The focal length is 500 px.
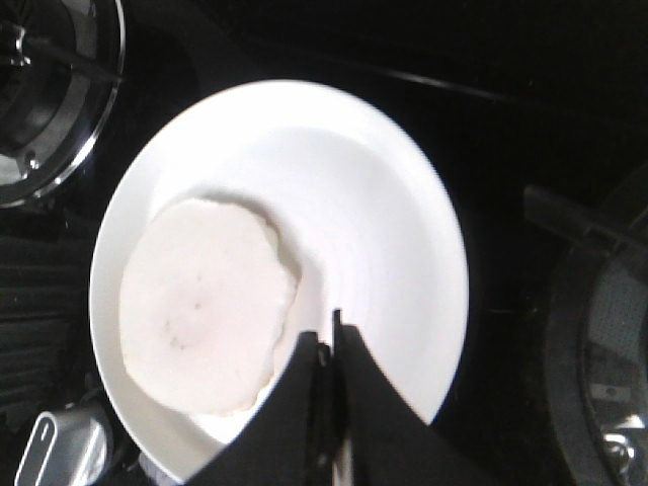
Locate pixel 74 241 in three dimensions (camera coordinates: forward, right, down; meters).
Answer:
(0.286, -0.140, 0.006)

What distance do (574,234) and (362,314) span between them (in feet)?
0.280

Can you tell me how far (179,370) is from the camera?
0.215m

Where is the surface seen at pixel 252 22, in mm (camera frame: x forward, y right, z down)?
(254, -34, -105)

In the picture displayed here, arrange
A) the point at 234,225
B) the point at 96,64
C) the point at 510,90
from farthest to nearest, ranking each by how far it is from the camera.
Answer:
the point at 96,64
the point at 234,225
the point at 510,90

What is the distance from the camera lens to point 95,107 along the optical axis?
285 mm

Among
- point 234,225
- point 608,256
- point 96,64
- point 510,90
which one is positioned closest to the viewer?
point 608,256

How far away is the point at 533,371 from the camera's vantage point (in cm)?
18.6

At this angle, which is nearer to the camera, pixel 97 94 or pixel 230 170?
pixel 230 170

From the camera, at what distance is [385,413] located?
7.6 centimetres

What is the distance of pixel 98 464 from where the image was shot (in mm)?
245

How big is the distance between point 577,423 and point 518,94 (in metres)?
0.123

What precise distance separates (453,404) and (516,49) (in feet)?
0.471

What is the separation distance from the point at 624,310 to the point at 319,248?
0.381ft

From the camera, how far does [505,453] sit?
0.186 meters

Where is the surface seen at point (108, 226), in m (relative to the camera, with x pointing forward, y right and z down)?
(0.250, -0.106, -0.003)

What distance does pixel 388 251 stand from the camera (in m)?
0.205

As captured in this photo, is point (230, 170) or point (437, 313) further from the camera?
point (230, 170)

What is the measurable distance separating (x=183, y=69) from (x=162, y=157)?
0.179 ft

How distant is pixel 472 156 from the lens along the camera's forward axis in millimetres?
202

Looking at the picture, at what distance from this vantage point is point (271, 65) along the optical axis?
24.7 cm

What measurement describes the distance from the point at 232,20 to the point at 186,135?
0.220 ft

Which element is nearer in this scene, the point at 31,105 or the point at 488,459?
the point at 488,459
